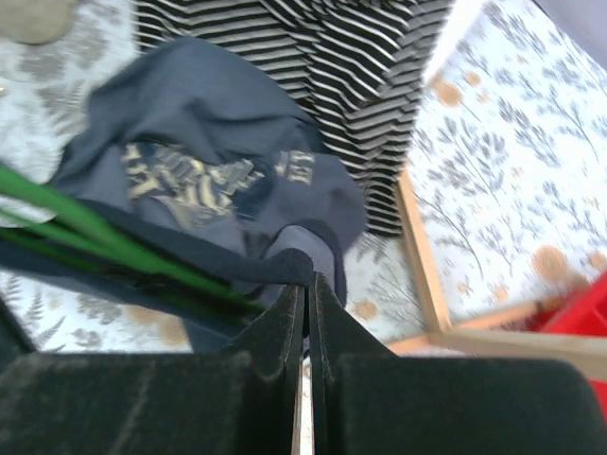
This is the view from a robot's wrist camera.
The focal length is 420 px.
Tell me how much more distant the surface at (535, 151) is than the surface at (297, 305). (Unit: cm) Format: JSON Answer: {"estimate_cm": 37.0}
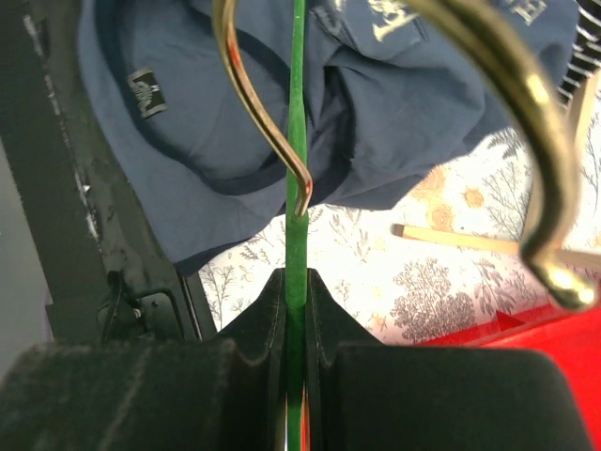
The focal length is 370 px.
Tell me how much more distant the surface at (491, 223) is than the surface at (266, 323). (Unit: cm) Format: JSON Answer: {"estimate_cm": 28.2}
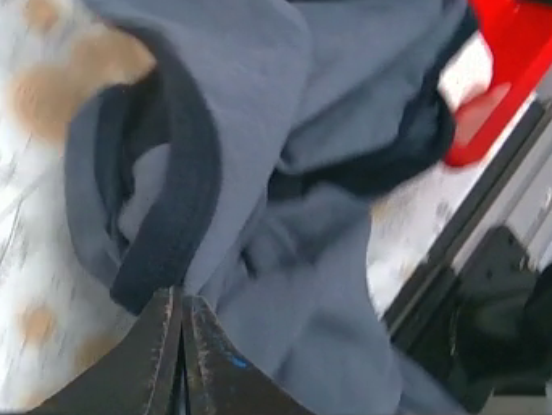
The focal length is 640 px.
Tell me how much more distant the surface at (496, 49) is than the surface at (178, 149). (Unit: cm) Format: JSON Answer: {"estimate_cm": 33.4}
